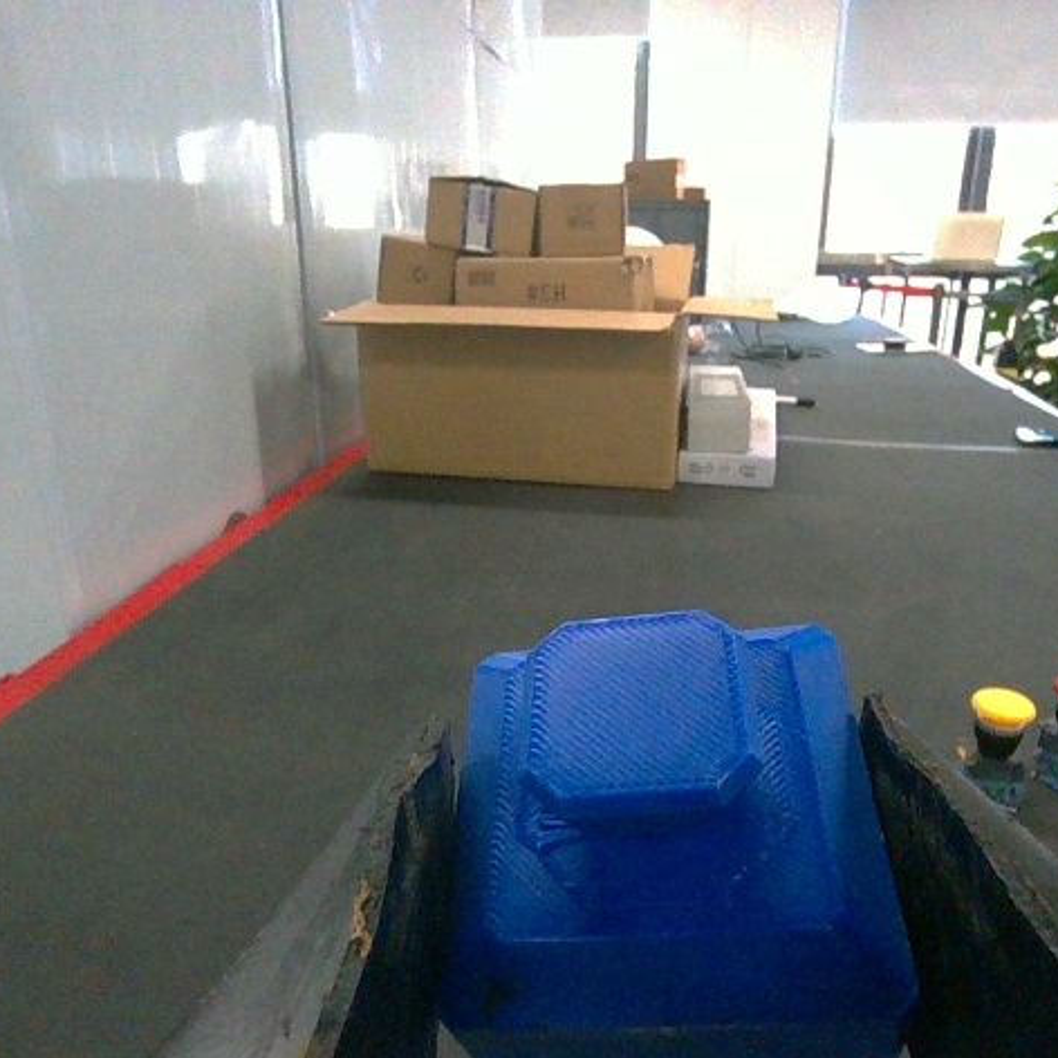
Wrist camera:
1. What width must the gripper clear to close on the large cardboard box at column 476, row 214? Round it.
0.1 meters
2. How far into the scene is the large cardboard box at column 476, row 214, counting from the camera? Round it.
1.3 meters
